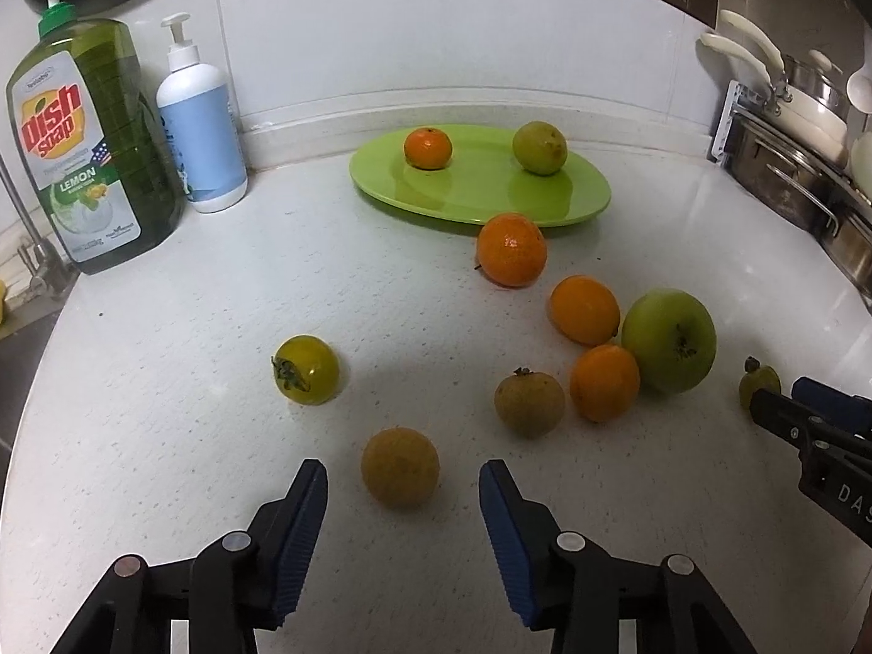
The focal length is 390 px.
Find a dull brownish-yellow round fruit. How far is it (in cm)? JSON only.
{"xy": [399, 466], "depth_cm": 12.5}
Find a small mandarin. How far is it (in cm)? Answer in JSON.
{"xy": [428, 148], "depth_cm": 28.7}
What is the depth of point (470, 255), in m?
0.23
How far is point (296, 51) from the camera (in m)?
0.27
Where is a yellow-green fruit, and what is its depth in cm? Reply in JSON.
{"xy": [540, 148], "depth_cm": 27.3}
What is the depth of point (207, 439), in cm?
15.8
